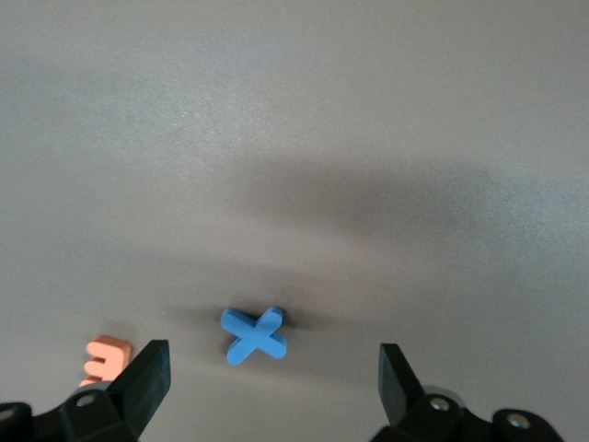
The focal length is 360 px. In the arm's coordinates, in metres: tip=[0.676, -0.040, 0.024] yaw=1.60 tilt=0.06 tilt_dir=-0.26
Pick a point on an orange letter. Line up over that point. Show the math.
Orange letter: pixel (104, 357)
Going straight down, the gripper lands at: (278, 338)
Error right in the image ≈ -0.094 m
Error up in the image ≈ -0.010 m
Image right, in the arm's axes = (cos(yaw), sin(yaw)) = (cos(1.60), sin(1.60)) = (-0.029, 1.000)
Image up, in the arm's axes = (-sin(yaw), cos(yaw)) = (-1.000, -0.029)
Move = error right × image right + error up × image up = -0.094 × (-0.029, 1.000) + (-0.010) × (-1.000, -0.029) = (0.013, -0.094) m
Goal = tip + move = (0.676, -0.040) + (0.013, -0.094) = (0.689, -0.134) m
Length of the move = √(0.013² + (-0.094)²) = 0.095 m
Lined up already (within 0.02 m)? 0.095 ≥ 0.02, so no
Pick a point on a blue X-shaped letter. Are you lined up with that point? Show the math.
Blue X-shaped letter: pixel (255, 334)
Going straight down, the gripper lands at: (278, 338)
Error right in the image ≈ -0.012 m
Error up in the image ≈ 0.002 m
Image right, in the arm's axes = (cos(yaw), sin(yaw)) = (cos(1.60), sin(1.60)) = (-0.029, 1.000)
Image up, in the arm's axes = (-sin(yaw), cos(yaw)) = (-1.000, -0.029)
Move = error right × image right + error up × image up = -0.012 × (-0.029, 1.000) + 0.002 × (-1.000, -0.029) = (-0.002, -0.012) m
Goal = tip + move = (0.676, -0.040) + (-0.002, -0.012) = (0.674, -0.052) m
Length of the move = √((-0.002)² + (-0.012)²) = 0.012 m
Lined up (within 0.02 m)? 0.012 < 0.02, so yes
